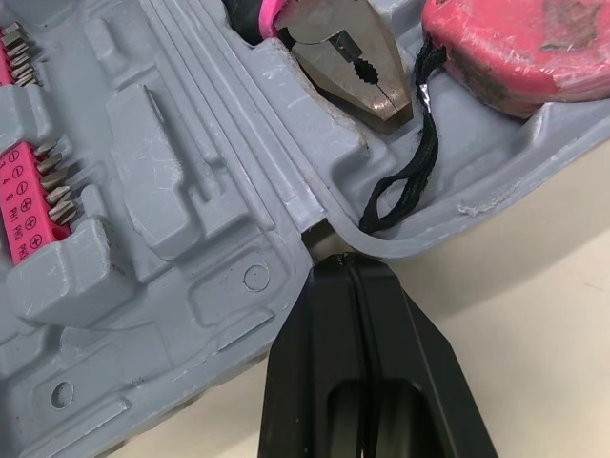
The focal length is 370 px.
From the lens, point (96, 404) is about 0.107 m away.
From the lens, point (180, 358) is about 0.107 m away.
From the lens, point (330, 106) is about 0.105 m away.
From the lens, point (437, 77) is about 0.114 m away.
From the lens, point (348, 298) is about 0.071 m away.
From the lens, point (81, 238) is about 0.112 m away.
